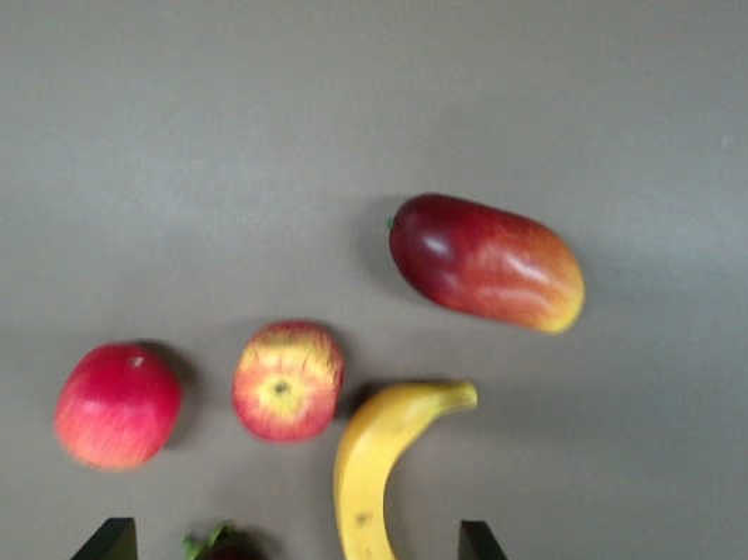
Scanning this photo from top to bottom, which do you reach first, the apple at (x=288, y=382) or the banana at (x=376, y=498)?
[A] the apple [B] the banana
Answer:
A
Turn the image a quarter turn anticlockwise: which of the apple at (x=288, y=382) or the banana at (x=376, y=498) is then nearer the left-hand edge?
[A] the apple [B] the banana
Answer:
A
